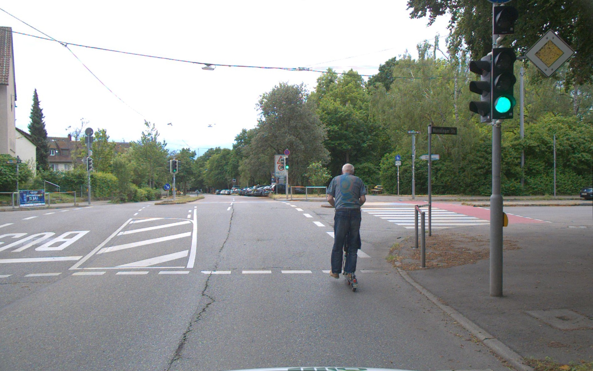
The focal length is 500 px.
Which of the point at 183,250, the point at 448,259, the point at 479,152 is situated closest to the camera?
the point at 448,259

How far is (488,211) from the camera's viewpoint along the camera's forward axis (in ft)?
72.4

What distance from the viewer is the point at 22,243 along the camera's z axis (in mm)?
12669

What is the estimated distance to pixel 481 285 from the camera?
7308 mm

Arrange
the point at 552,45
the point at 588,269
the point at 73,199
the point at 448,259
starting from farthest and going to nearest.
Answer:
the point at 73,199 → the point at 448,259 → the point at 588,269 → the point at 552,45

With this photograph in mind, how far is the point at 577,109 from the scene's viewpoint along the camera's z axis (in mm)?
44488

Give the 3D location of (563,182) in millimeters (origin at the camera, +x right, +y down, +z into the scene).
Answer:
(19505, 21, 37048)

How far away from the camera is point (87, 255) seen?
10.4 meters

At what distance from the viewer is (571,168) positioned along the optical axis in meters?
37.5

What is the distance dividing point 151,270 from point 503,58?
6410 mm

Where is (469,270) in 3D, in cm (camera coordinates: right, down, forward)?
(287, 143, 850)

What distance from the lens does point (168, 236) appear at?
13678 millimetres

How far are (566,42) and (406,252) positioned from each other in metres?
5.75

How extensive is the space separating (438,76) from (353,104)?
2769cm

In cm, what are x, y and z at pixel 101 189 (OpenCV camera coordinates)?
(-1925, 64, 4802)

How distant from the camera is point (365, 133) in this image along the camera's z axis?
56.5 m

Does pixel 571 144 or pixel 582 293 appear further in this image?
pixel 571 144

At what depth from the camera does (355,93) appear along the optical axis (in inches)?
2614

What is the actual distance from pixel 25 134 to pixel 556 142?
217 ft

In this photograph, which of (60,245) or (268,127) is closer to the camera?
(60,245)

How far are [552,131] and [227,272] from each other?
3582 centimetres

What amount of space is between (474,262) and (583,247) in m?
3.21

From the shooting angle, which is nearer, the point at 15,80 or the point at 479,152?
the point at 479,152
